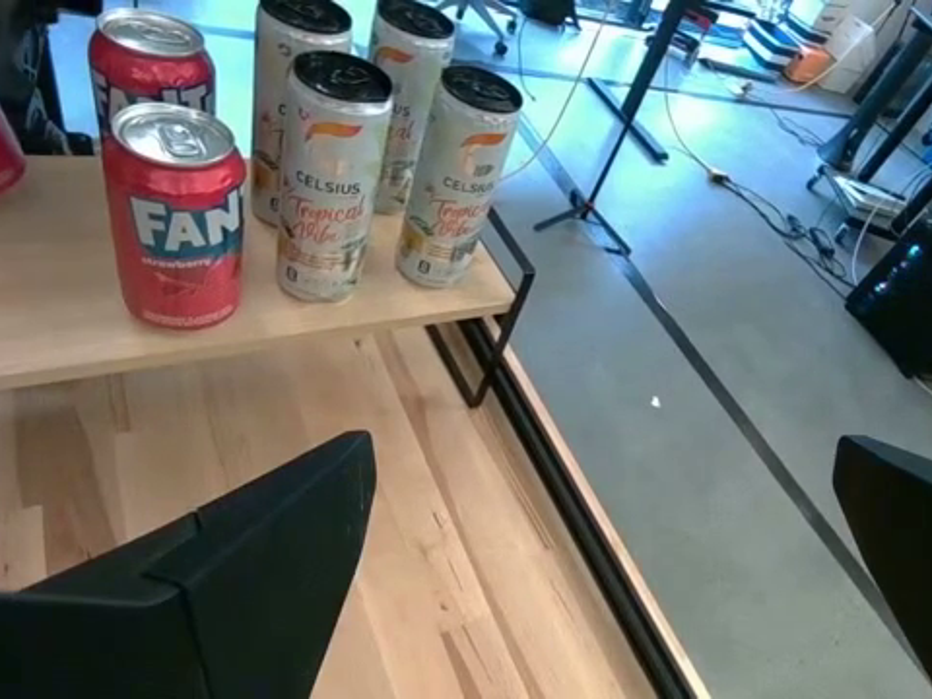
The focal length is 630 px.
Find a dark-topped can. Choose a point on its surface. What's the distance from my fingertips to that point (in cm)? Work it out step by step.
Where the fingertips would meet: pixel (621, 458), depth: about 10.9 cm
Dark-topped can: pixel (474, 117), depth: about 39.5 cm
Ahead = object depth - fingertip depth = 39.5 - 10.9 = 28.6 cm
Right of the fingertips: about -6.5 cm
Down from the fingertips: about -16.6 cm
Straight-line distance = sqrt(ahead^2 + right^2 + down^2) = sqrt(28.6^2 + (-6.5)^2 + (-16.6)^2) = 33.7 cm
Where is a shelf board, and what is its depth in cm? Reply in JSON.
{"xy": [33, 327], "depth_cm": 35.1}
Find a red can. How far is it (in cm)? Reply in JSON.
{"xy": [150, 61], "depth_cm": 35.8}
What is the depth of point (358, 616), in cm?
45.0
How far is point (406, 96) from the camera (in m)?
0.435
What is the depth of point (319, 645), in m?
0.087
